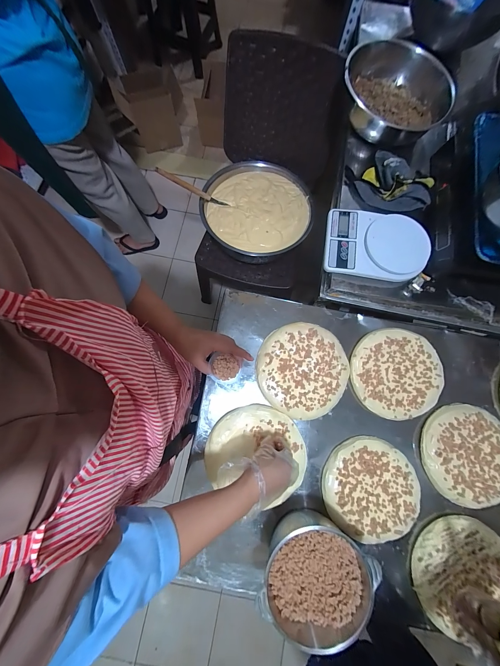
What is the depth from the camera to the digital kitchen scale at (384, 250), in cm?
53.3
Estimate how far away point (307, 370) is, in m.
0.517
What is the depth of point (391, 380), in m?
0.539
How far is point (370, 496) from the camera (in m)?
0.486
